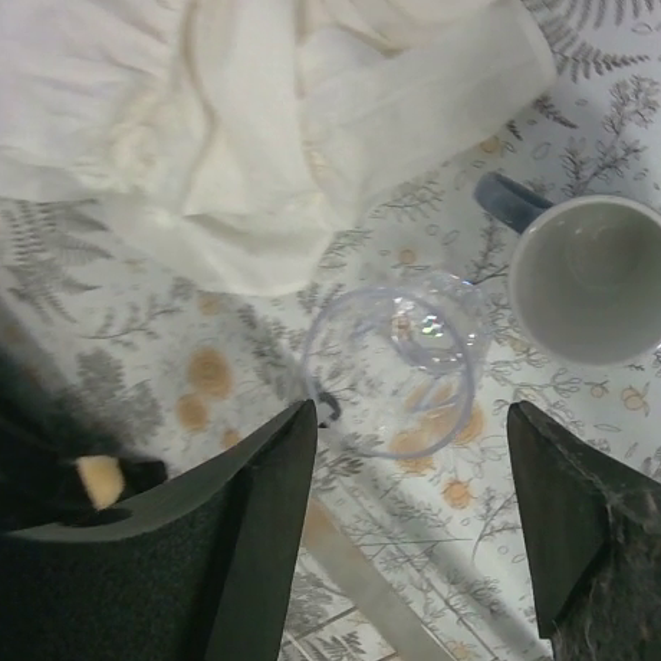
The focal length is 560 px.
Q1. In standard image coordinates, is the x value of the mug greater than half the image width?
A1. Yes

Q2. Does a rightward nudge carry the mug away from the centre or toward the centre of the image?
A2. Away from the centre

